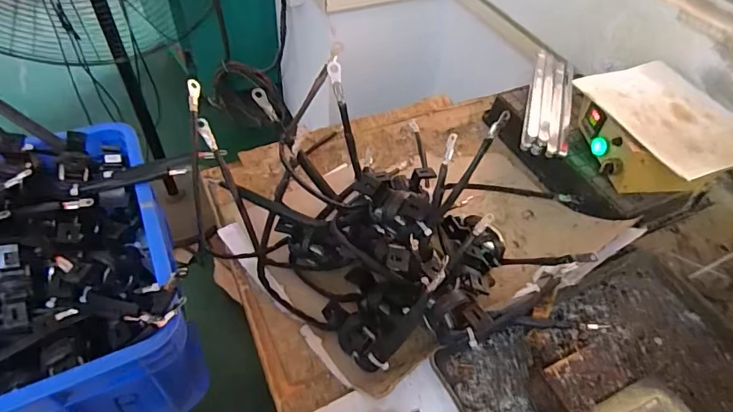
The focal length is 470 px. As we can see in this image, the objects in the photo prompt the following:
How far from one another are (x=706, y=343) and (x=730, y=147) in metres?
0.289

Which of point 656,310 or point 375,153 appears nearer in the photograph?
point 656,310

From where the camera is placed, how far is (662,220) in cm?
79.6

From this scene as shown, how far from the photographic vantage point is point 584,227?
2.456ft

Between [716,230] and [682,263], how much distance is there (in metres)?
0.105

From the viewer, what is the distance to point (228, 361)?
1.364 meters

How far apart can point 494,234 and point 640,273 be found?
22.5 cm

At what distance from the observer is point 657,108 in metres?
0.761

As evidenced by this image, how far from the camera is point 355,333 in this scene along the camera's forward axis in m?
0.542

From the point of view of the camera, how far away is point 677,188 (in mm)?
753

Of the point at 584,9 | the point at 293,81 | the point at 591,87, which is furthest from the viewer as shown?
the point at 293,81

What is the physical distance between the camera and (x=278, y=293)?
0.687 metres

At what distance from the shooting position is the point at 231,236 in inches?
29.99

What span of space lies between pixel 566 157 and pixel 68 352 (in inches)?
31.35

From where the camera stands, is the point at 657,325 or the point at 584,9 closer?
the point at 657,325

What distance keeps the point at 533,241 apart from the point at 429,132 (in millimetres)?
312

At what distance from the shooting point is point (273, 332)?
2.164ft

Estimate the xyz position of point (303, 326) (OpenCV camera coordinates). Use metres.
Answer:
(-0.087, 0.168, 0.657)

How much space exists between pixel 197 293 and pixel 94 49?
0.825 m

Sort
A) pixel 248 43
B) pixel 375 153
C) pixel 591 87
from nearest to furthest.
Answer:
pixel 591 87, pixel 375 153, pixel 248 43

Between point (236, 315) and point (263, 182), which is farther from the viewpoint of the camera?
point (236, 315)

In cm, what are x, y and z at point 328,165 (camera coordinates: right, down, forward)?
(-7.1, -7.6, 88.7)

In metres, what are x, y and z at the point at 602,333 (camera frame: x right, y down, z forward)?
(0.321, 0.173, 0.638)
